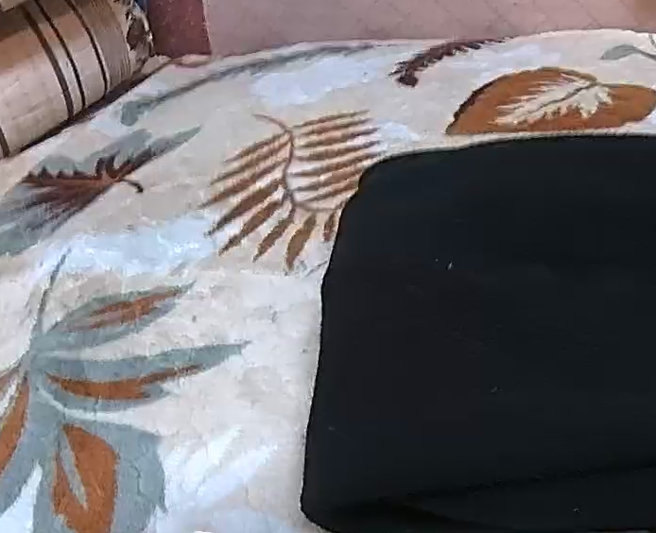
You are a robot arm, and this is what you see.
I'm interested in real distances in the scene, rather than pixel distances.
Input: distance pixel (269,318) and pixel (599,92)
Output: 29.5 centimeters
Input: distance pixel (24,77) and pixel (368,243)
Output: 37.8 centimeters
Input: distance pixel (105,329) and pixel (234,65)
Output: 33.3 centimeters
